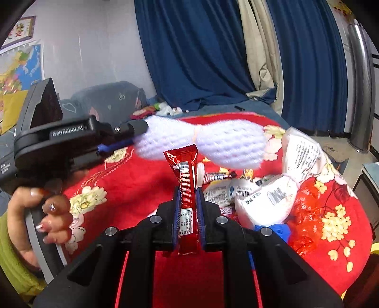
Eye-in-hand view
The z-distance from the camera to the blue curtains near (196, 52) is 1326mm.
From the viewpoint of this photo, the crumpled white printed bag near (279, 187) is 146mm away.
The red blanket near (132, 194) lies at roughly 280mm from the camera.
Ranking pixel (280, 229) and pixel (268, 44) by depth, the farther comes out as pixel (268, 44).
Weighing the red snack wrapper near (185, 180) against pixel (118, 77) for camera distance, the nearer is the red snack wrapper near (185, 180).
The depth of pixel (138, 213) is 229mm.
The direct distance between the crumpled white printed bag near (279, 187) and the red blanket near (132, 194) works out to 265mm.
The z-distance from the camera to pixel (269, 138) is 372mm.
